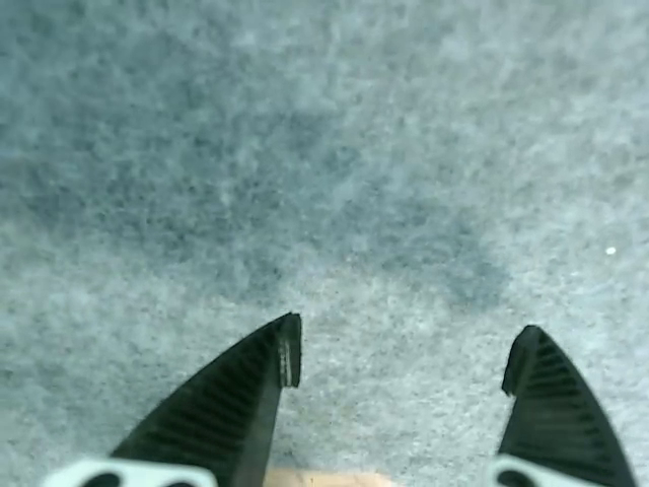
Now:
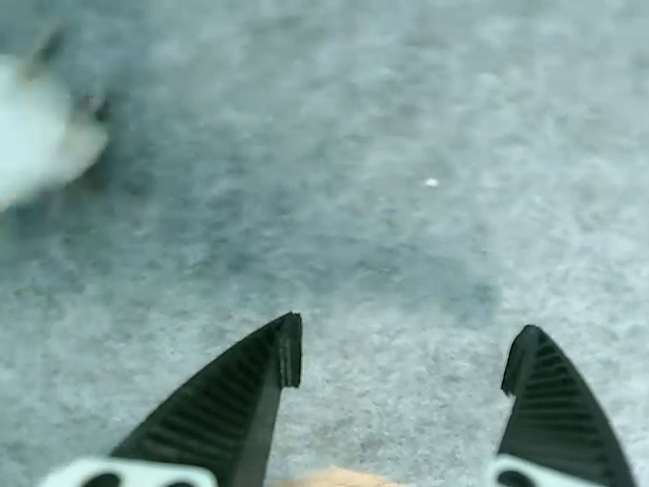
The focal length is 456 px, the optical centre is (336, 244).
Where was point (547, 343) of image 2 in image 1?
on the gripper
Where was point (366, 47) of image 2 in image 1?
[625, 114]
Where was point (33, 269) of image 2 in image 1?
[182, 204]
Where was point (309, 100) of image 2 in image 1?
[548, 141]
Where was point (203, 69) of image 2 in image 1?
[469, 76]
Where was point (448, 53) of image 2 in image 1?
out of view
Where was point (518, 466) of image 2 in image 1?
on the gripper
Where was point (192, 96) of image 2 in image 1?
[443, 97]
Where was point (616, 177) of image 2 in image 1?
out of view
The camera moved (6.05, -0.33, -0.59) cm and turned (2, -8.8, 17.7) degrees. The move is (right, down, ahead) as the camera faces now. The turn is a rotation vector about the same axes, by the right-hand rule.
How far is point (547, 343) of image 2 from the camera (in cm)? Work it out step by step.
In image 1: it moves with the camera, so can't triangulate
Depth by eye ≈ 10.8 cm
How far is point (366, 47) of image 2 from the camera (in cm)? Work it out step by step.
In image 1: (625, 114)
Lens distortion: small
Corrected for the turn = (625, 114) rotated by (-2, 8.8, -17.7) degrees = (669, 17)
Parallax in x = 669 - 366 = 303 px
Pixels from centre = 669 - 336 = 333 px
Depth = (focal length × move right - pixels from centre × move ahead) / parallax = (456 × 6.05 - 333 × (-0.59)) / 303 = (2758.8 - (-196.47)) / 303 = 2955.27 / 303 = 9.8 cm
